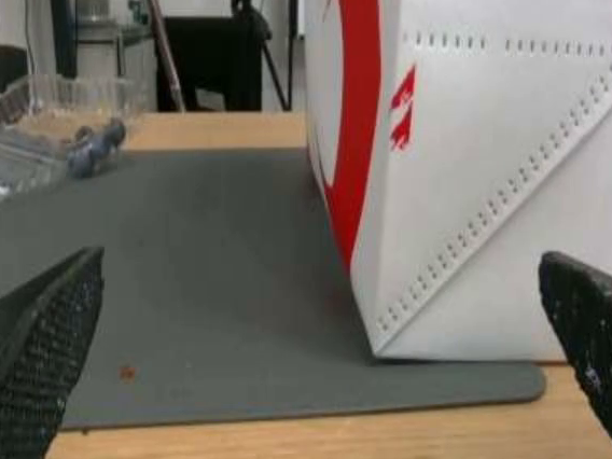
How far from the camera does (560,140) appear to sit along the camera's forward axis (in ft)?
0.615

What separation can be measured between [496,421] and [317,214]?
19.9cm

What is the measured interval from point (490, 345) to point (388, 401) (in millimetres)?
48

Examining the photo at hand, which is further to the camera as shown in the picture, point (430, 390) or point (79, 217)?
point (79, 217)

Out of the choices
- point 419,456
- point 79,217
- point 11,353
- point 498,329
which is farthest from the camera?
point 79,217

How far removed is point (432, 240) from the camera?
19.2cm

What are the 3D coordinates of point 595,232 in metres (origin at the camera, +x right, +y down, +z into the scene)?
(0.104, 0.001, 0.196)

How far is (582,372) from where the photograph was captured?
0.362 feet

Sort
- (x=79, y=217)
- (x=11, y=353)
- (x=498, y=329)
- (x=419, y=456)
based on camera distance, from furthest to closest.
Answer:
1. (x=79, y=217)
2. (x=498, y=329)
3. (x=419, y=456)
4. (x=11, y=353)

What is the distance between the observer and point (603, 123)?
188 millimetres

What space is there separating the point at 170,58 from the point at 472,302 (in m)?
2.659

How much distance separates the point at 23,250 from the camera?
32.1 centimetres

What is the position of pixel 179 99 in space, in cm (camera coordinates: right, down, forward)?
(-65.4, -49.9, 267.5)

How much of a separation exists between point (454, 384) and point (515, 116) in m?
0.074

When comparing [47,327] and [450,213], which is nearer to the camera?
[47,327]

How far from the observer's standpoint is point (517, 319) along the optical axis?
0.202 metres

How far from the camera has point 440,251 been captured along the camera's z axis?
193 millimetres

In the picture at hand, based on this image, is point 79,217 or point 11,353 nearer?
point 11,353

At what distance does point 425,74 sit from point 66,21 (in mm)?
1418

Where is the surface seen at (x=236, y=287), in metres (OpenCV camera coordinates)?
(-0.036, 0.022, 0.268)

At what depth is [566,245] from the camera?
0.643 feet

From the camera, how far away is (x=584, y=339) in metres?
0.109

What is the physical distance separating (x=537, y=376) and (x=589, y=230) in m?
0.044
